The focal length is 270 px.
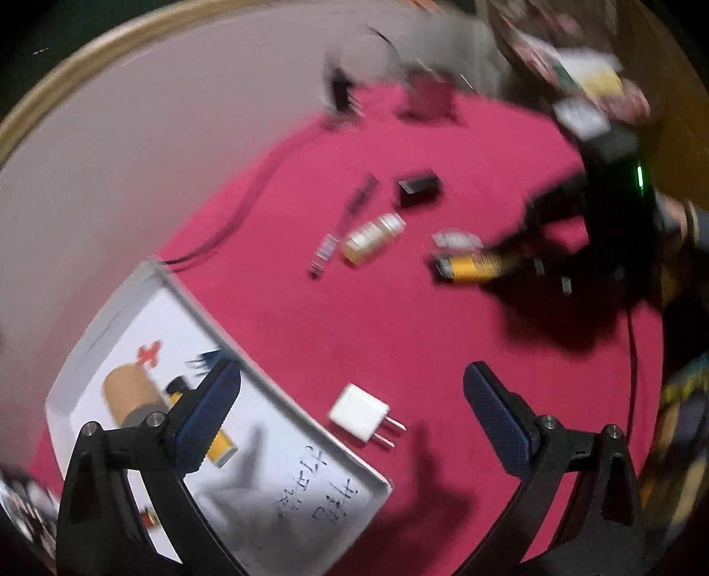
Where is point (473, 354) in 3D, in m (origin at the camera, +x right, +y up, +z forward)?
(0.089, -0.046, 0.178)

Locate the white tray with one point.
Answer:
[284,399]

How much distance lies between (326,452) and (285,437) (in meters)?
0.030

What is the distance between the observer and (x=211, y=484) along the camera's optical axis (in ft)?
0.465

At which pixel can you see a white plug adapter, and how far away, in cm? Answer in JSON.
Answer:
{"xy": [361, 417], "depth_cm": 14.5}

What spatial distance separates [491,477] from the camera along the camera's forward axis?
127 mm

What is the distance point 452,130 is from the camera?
1.171 feet

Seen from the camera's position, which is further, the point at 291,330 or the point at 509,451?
the point at 291,330

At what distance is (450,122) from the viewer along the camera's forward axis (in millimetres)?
375

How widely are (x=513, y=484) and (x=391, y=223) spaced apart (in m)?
0.231

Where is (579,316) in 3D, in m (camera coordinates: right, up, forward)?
(0.200, -0.023, 0.174)

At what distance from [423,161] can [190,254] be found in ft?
0.994

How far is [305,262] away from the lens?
24.7 centimetres

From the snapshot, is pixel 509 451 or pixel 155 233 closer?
pixel 509 451

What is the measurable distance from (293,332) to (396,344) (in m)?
0.080

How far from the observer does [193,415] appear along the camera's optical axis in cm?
7.1

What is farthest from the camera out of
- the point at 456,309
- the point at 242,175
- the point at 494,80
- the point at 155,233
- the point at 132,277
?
the point at 494,80

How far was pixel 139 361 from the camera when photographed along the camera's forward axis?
0.206m

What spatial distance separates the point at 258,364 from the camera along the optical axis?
0.648 feet
